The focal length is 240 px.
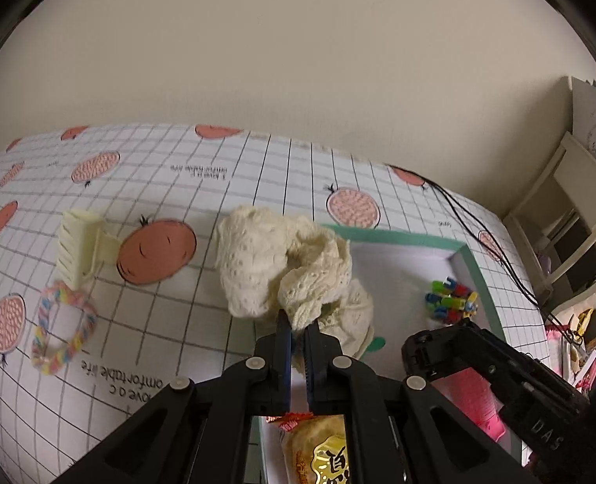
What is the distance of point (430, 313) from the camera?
18.9 centimetres

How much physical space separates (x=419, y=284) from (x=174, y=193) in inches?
9.94

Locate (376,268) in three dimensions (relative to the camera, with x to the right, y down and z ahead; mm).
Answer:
(70, 23, 205)

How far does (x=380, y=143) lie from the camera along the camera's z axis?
356 millimetres

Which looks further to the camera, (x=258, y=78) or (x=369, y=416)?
(x=258, y=78)

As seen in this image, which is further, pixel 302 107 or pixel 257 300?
pixel 302 107

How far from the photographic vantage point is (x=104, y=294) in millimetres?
135

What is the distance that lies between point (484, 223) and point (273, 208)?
14.75 inches

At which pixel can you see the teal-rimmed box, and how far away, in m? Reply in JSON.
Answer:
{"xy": [412, 236], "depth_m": 0.210}

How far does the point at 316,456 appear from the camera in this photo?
8.4cm

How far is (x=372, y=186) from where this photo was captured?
11.56 inches

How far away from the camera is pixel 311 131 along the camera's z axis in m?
0.347

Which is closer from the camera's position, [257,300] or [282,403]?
[282,403]

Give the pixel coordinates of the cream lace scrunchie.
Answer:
(291, 268)

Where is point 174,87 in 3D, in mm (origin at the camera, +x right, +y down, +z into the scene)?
(-189, -244, 280)

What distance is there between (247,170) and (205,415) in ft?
0.783

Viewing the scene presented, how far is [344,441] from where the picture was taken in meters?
0.093

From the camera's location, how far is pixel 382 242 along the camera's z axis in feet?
0.676

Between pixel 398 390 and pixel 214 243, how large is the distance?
16.6 centimetres

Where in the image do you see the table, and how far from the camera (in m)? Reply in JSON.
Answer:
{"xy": [138, 377], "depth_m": 0.110}
